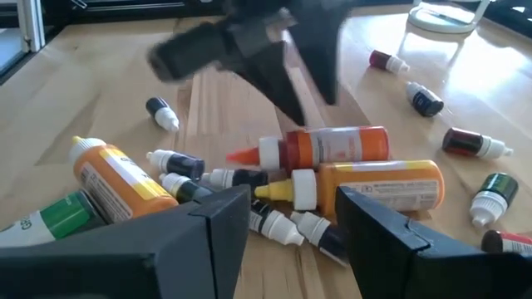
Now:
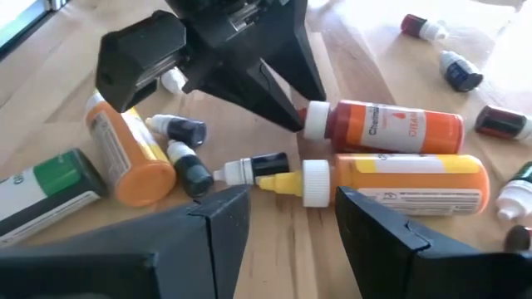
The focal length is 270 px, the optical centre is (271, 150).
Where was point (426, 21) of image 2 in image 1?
[390, 56]
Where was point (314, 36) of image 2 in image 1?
[294, 71]
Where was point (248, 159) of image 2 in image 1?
hidden
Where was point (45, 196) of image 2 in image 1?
[53, 239]
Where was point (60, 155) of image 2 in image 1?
[66, 197]
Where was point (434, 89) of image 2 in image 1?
[404, 114]
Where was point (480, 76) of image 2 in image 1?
[441, 103]
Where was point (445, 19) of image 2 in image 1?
[404, 54]
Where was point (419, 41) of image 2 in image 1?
[386, 73]
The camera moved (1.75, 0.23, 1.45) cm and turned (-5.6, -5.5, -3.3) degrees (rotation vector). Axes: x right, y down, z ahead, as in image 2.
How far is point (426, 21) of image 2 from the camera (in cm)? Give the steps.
Same point in image 1: (390, 56)
Lens distortion: small
With the camera's turn undone = (390, 56) rotated by (5.6, 5.5, 3.3) degrees = (435, 28)
Disparity in x = 435 - 426 = 9 px, too small to triangulate
Estimated depth: about 28.3 cm
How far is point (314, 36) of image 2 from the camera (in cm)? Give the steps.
Same point in image 1: (294, 71)
Lens distortion: small
With the camera's turn undone = (294, 71) rotated by (5.6, 5.5, 3.3) degrees = (327, 42)
Disparity in x = 327 - 314 = 13 px
Pixels from centre = 327 - 271 = 56 px
Depth = (focal length * move right - pixels from centre * move ahead) / disparity = (270 * 1.75 - 56 * 1.45) / 13 = (472.5 - 81.2) / 13 = 391.3 / 13 = 30.1 cm
